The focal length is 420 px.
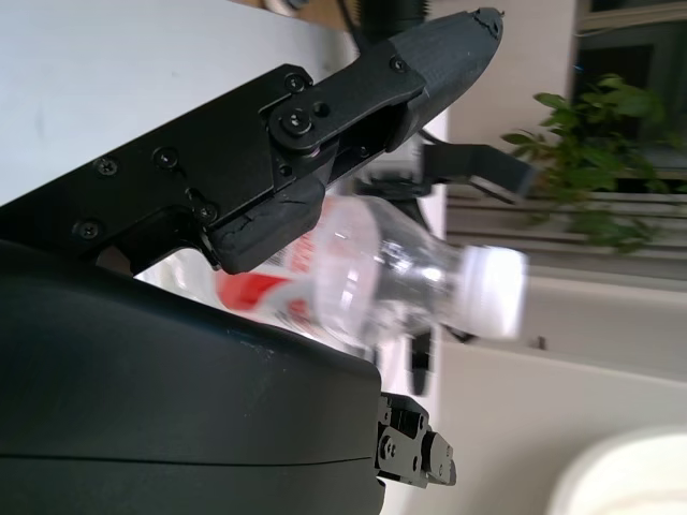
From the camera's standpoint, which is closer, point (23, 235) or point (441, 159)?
point (23, 235)

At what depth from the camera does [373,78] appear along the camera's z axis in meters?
0.088

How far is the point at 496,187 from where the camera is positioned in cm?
35.3

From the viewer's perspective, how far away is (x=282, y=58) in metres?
0.287

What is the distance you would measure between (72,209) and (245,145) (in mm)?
30

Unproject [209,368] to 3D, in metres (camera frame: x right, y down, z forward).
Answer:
(-0.021, 0.016, 0.062)

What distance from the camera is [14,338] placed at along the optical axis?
4.5 centimetres

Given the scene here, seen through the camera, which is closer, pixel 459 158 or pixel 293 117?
pixel 293 117

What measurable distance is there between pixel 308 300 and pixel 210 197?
0.093m

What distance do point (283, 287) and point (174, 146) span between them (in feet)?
0.314

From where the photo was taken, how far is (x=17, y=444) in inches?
1.77

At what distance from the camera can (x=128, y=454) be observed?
0.053 metres

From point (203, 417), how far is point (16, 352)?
2.5 centimetres

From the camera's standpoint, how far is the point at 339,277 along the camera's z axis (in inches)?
6.28

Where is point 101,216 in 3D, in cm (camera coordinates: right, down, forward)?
(-4.0, -0.7, 6.7)

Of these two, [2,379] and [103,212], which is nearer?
[2,379]

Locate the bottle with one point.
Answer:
(407, 268)

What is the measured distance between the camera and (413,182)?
1.191ft
